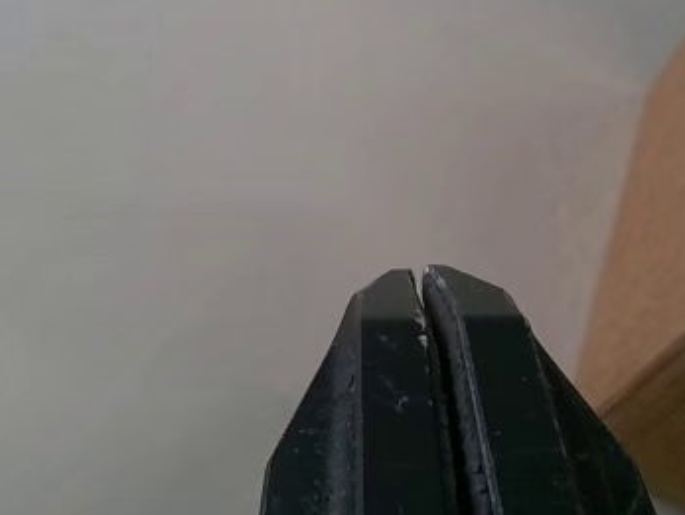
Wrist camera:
Seen from the camera, the surface at 587,371 lies further off than the surface at 672,340 by about 22 mm.
The straight-line distance between the surface at 397,468 and the surface at 539,423 is 13 mm.
A straight line from the surface at 684,468 to the surface at 622,196 would be 61 mm long.
